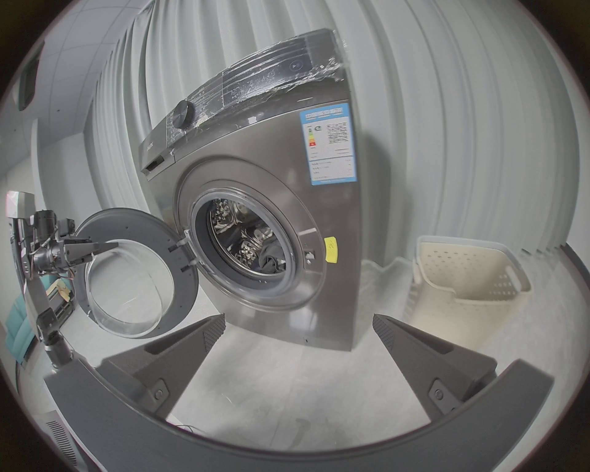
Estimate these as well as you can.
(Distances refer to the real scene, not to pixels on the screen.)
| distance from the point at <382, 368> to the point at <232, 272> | 62.6 cm. |
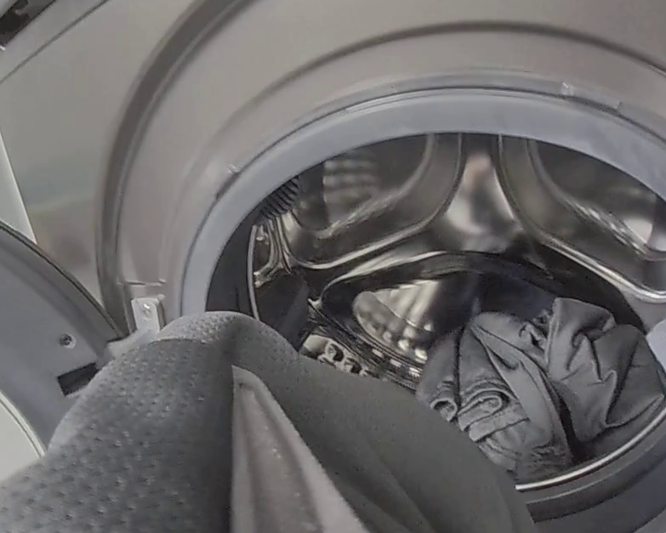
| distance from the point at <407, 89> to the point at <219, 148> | 10.0 cm. |
